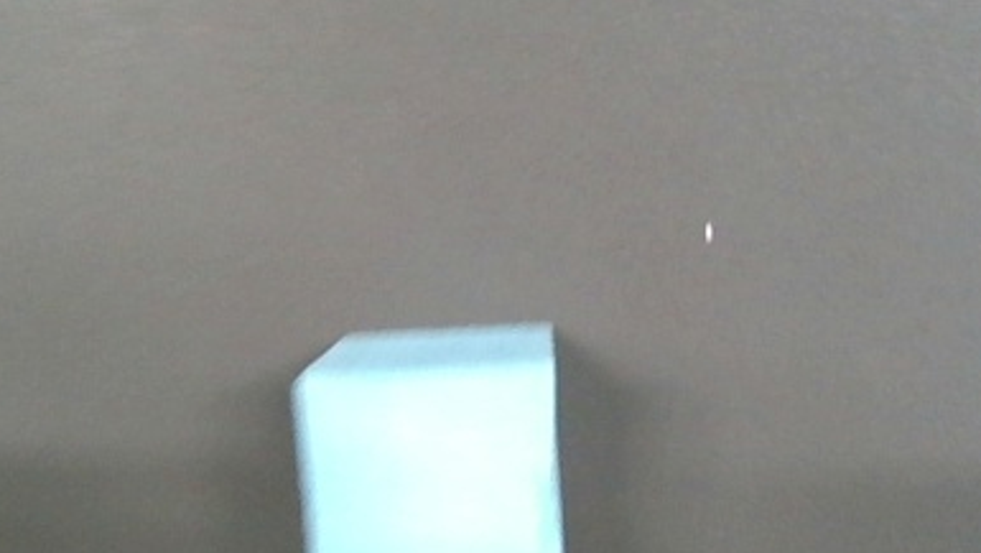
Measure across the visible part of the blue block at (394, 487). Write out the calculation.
Actual size ≈ 5.4 cm
Edge pixels: (303, 492), (560, 480)
Size in the image = √((560 − 303)² + (492 − 480)²) = 257 px
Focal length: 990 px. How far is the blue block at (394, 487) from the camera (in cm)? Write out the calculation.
Depth = focal length × actual size / size in the image = 990 × 5.4 / 257 = 20.8 cm
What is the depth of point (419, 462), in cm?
20.7
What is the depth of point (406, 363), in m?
0.22
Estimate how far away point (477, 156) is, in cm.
26.2
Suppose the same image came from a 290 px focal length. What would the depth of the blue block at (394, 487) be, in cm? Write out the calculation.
Depth = focal length × actual size / size in the image = 290 × 5.4 / 257 = 6.1 cm
